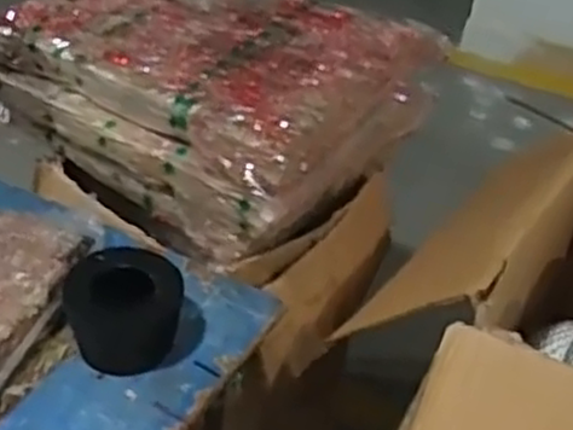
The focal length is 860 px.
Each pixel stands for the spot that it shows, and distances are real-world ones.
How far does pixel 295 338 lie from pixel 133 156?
1.062 ft

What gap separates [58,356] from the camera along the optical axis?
865 mm

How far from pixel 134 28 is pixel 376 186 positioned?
0.402 meters

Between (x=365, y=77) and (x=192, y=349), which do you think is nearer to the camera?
(x=192, y=349)

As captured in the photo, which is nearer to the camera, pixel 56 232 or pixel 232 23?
pixel 56 232

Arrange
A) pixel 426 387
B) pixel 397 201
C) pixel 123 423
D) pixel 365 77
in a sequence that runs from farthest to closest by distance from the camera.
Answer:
pixel 397 201
pixel 365 77
pixel 426 387
pixel 123 423

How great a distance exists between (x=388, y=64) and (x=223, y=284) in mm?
394

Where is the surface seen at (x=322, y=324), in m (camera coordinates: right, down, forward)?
(0.047, 0.148, 1.168)

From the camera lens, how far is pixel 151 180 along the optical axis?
42.87 inches

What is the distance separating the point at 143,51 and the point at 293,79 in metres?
0.209

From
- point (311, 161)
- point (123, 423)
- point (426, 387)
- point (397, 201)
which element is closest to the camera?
point (123, 423)

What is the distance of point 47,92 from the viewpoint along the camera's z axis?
117.0 centimetres

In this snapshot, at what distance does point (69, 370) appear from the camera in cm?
85.1

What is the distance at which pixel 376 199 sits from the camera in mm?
1221

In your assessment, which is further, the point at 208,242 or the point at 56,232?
the point at 208,242

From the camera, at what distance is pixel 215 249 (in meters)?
1.067

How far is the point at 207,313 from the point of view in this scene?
36.36 inches

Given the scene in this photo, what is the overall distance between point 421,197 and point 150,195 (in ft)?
6.108

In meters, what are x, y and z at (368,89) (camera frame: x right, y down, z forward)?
(0.100, -0.156, 1.106)

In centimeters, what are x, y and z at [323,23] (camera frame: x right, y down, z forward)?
(4.9, -26.3, 121.5)

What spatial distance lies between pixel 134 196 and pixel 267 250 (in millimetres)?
212

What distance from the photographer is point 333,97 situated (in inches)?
42.11

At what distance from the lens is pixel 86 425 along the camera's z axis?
0.798 meters
